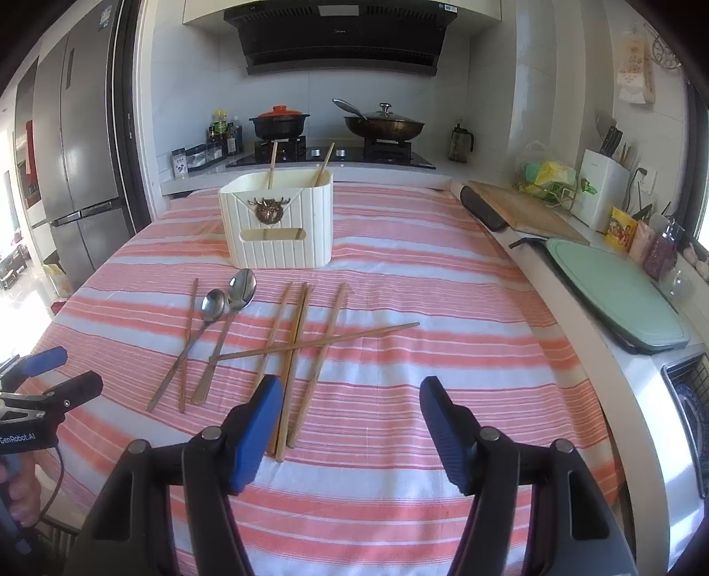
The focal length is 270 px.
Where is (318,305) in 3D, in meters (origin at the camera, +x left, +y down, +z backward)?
(0.039, -0.002, -0.341)

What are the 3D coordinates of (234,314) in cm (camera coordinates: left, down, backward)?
(14.5, 1.1, -32.0)

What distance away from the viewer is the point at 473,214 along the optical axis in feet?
2.01

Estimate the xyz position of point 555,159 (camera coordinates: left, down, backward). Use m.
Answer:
(-0.708, -0.504, -0.630)

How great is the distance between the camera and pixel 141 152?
0.61 meters

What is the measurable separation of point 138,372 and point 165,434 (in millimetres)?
98

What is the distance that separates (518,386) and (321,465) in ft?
0.70

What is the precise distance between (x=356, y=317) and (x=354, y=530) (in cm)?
23.2

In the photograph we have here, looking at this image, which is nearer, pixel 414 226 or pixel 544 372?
pixel 544 372

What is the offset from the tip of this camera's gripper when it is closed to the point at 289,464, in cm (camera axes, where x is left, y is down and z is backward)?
(4.9, 8.8, -5.7)

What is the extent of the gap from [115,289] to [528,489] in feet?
2.09

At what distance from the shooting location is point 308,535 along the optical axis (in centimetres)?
14.0

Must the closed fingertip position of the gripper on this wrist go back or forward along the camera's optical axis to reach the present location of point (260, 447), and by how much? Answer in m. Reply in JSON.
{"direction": "back", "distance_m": 0.047}

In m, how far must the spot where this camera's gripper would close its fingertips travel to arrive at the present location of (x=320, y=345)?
0.16

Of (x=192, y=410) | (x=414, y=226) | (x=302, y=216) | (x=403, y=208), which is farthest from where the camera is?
(x=403, y=208)

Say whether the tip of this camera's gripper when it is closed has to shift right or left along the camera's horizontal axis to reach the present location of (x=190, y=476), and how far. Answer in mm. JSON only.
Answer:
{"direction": "left", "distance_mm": 43}

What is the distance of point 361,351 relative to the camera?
284 millimetres

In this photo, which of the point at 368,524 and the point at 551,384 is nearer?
the point at 368,524

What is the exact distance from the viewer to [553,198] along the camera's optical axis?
66.2cm

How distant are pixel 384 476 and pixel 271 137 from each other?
1138 millimetres

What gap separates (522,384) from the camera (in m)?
0.24

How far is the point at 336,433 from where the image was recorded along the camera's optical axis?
21.2 cm

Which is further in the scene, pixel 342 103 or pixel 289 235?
pixel 342 103

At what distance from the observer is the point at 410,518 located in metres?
0.15

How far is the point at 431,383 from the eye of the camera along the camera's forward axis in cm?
10.5

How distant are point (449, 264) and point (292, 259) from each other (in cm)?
25.1

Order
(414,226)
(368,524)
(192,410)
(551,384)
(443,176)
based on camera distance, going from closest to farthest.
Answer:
1. (368,524)
2. (192,410)
3. (551,384)
4. (414,226)
5. (443,176)
